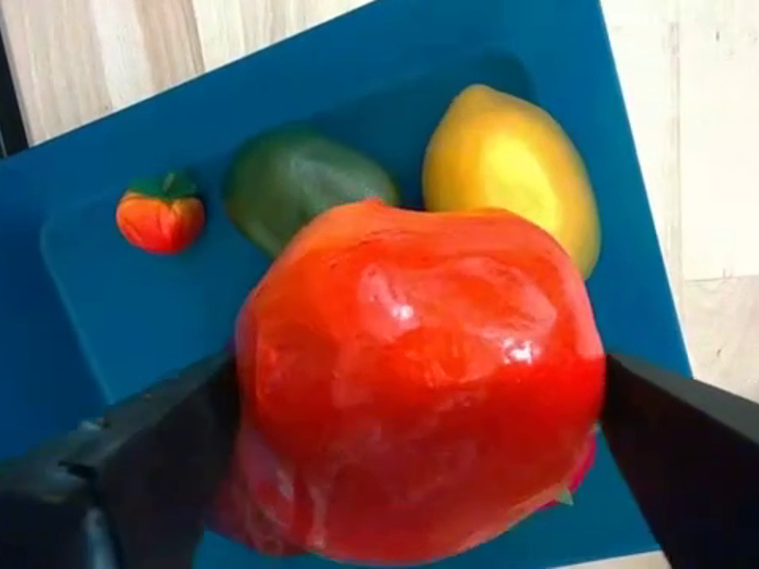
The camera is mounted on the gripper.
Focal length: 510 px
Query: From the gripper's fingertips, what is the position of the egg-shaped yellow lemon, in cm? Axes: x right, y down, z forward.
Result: 3.0, -5.5, 4.9
